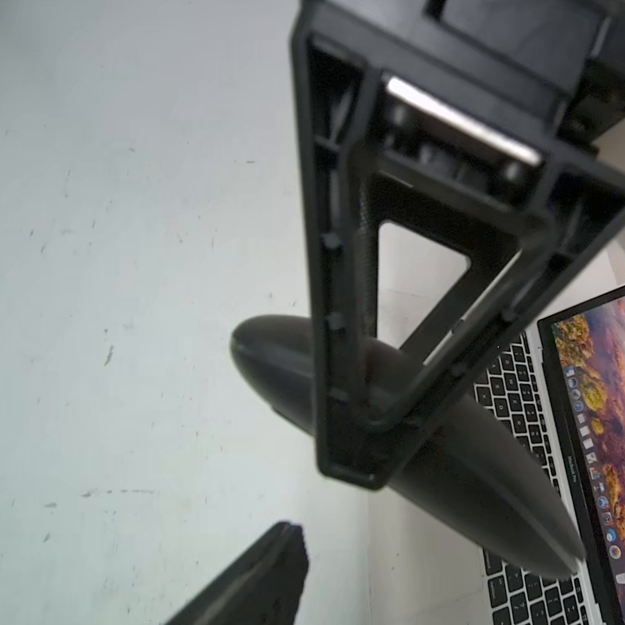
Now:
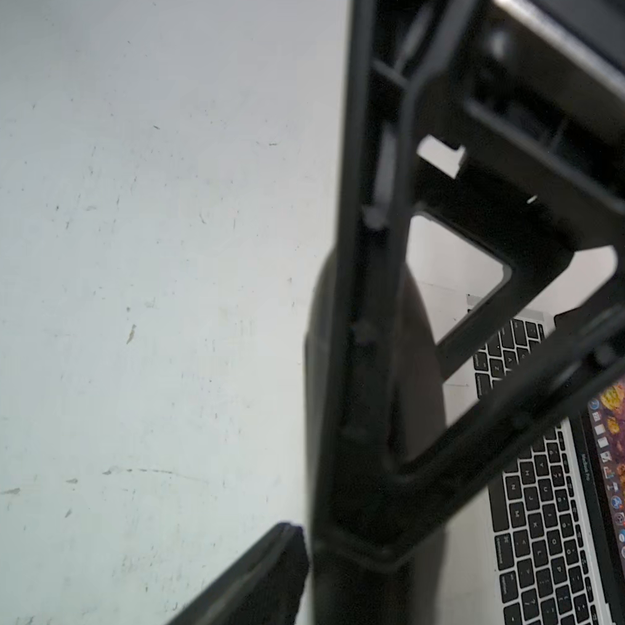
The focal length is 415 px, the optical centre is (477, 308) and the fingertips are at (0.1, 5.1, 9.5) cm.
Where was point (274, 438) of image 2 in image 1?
[257, 454]
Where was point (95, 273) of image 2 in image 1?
[71, 295]
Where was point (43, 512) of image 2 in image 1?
[21, 537]
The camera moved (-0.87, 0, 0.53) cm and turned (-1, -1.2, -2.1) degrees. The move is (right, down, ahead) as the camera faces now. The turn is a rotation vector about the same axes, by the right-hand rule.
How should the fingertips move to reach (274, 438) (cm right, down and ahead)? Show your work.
Match in image 1: (257, 454)
Lens distortion: small
With the camera's turn undone = (257, 454) rotated by (1, 1.2, 2.1) degrees = (264, 437)
Shift in x = 264 − 274 = -10 px
Pixels from centre = 264 − 477 = -213 px
Depth = (focal length × move right − pixels from centre × move ahead) ÷ shift = (415 × (-0.87) − (-213) × 0.53) ÷ (-10) = (-361.05 − (-112.89)) ÷ (-10) = -248.16 ÷ (-10) = 24.8 cm
Right of the camera ≈ -12.2 cm
Down from the camera ≈ 7.3 cm
Offset = (right, down, depth) − fingertips = (-12.2, 7.3, 24.8) − (0.1, 5.1, 9.5) = (-12.3, 2.2, 15.3) cm
Is that point where the fingertips would close? no
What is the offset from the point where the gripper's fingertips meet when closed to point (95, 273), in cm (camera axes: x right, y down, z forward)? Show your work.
Match in image 1: (71, 295)
Lens distortion: small
With the camera's turn undone = (71, 295) rotated by (1, 1.2, 2.1) degrees = (88, 274)
Shift in x = 88 − 95 = -7 px, too small to triangulate
Depth ≈ 22.4 cm
Right of the camera ≈ -20.8 cm
Down from the camera ≈ -1.8 cm
Offset = (right, down, depth) − fingertips = (-20.8, -1.8, 22.4) − (0.1, 5.1, 9.5) = (-20.9, -6.9, 12.9) cm
Is that point where the fingertips would close? no
